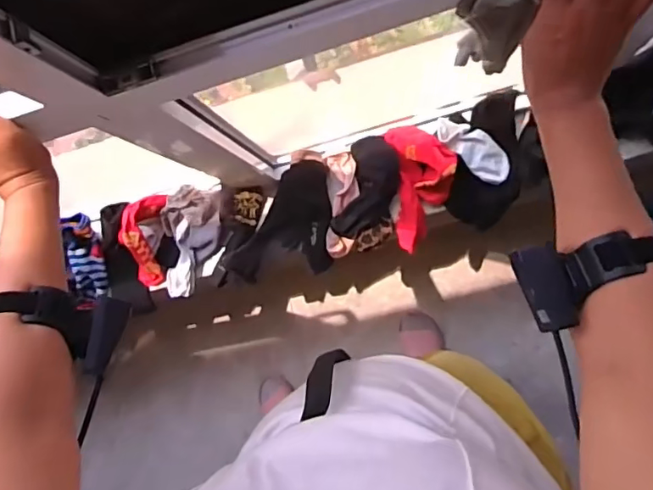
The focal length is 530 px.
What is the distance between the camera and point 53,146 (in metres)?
1.015

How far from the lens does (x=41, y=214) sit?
18.90 inches

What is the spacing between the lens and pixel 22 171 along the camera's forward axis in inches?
19.26

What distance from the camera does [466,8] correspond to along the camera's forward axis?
46.9 cm

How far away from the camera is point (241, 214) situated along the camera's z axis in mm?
992

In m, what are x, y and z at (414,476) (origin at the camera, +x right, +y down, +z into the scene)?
(0.058, 0.152, 0.351)

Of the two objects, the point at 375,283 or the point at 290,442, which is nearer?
the point at 290,442

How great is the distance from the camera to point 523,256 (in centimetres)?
42.6

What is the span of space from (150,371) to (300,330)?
438mm

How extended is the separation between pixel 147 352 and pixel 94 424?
22.7cm

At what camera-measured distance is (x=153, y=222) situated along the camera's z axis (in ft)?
3.371

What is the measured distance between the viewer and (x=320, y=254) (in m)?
0.981

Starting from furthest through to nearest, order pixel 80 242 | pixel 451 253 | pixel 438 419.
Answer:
pixel 451 253 → pixel 80 242 → pixel 438 419

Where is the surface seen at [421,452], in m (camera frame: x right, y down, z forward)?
(0.066, 0.146, 0.375)

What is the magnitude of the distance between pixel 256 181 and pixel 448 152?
13.60 inches

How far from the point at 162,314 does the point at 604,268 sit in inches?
50.80

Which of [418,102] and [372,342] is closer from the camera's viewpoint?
[418,102]

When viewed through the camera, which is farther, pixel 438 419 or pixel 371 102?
pixel 371 102

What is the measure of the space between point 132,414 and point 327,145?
3.185 ft

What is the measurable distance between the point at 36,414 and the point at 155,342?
3.799ft

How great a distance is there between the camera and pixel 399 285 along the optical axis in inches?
56.30

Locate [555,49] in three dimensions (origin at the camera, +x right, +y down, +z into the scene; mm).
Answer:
(186, -159, 433)

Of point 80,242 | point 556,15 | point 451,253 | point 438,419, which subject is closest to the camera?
point 556,15
